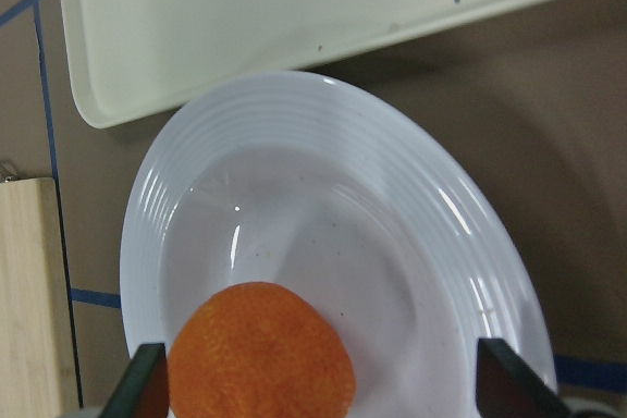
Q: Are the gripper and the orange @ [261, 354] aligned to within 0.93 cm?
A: nope
